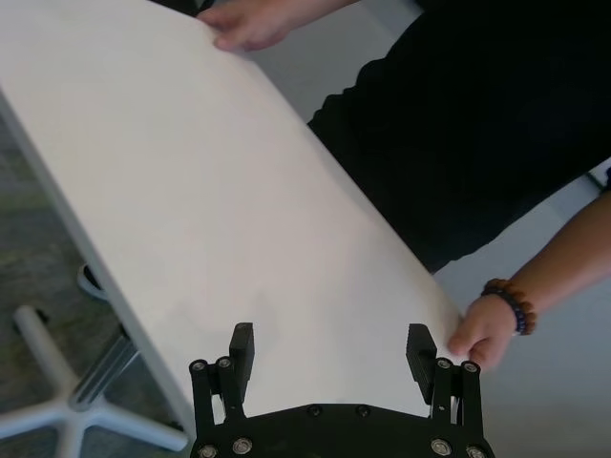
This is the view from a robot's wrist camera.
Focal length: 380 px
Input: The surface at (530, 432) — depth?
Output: It's about 133.5 cm away.
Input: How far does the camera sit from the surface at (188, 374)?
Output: Approximately 21.1 cm.
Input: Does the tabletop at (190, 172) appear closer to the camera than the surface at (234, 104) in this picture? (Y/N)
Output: Y
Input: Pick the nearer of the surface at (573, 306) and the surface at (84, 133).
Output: Should be the surface at (84, 133).
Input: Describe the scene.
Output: A person in dark clothing holds the edge of a large white tabletop or board with both hands, with a beaded bracelet on one wrist. A black two-fingered gripper reaches in from the bottom edge. At the lower left, a pale chair-like base with spreading legs stands on a dark, mottled floor.
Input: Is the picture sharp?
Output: No, it's somewhat soft and blurry
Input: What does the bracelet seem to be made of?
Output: Round beads, mostly brown
